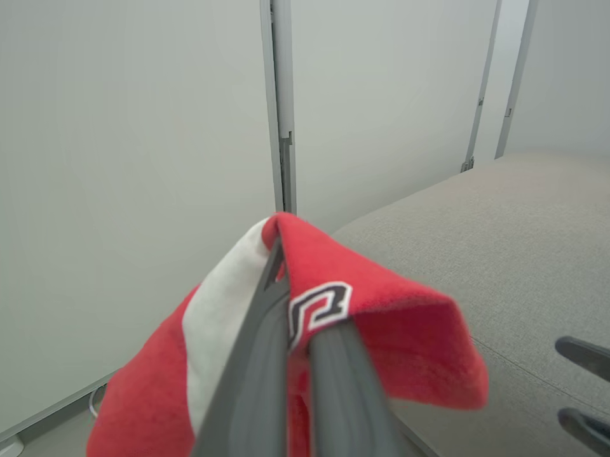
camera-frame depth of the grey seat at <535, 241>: 548 millimetres
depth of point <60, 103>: 449 millimetres
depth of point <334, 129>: 805 millimetres
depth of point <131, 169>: 550 millimetres
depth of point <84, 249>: 550 millimetres
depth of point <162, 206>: 612 millimetres
